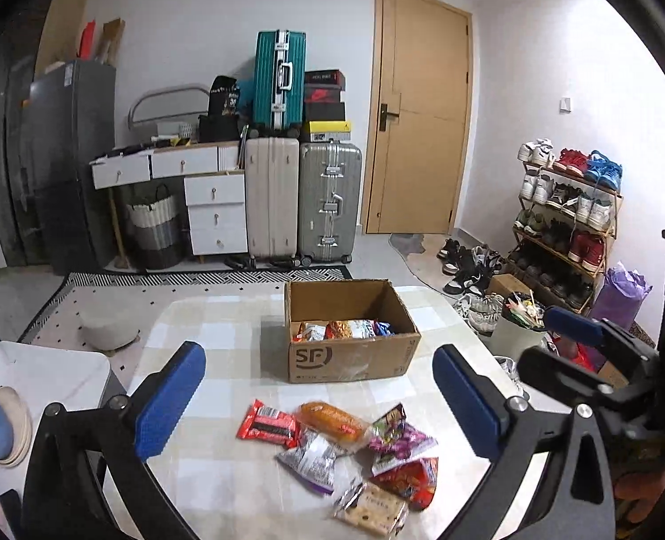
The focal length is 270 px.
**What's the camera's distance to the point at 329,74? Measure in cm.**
Maybe 169.2 cm.

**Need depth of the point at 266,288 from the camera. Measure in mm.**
The depth is 1766 mm.

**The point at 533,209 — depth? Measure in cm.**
Roughly 177.0 cm from the viewpoint.

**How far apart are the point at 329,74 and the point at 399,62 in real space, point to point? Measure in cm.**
It comes to 88.5 cm.

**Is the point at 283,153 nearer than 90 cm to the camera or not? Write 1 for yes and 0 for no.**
0

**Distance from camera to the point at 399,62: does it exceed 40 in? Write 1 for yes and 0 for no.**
1

